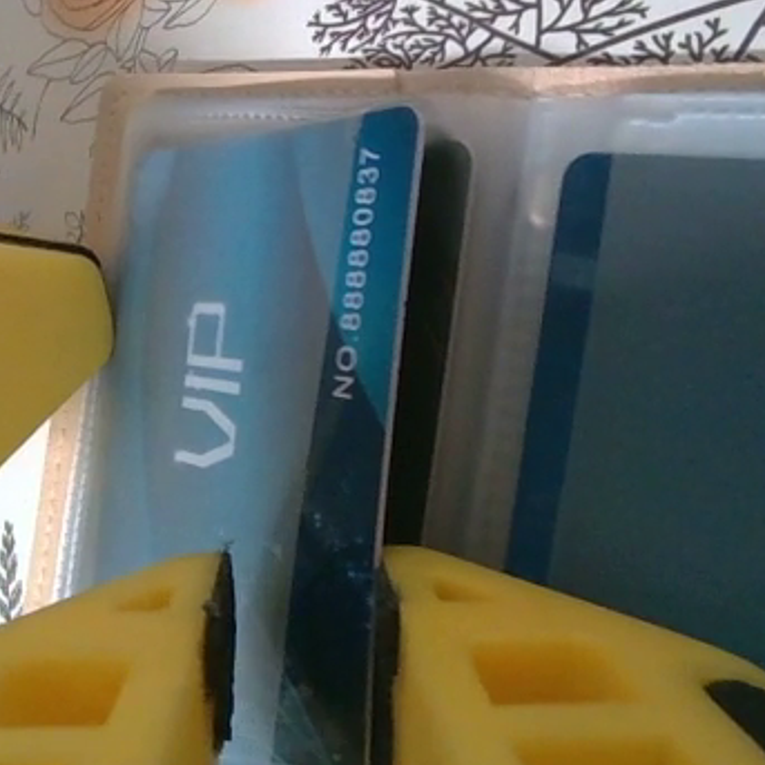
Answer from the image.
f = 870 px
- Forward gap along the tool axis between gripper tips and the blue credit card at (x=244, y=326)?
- 26 mm.
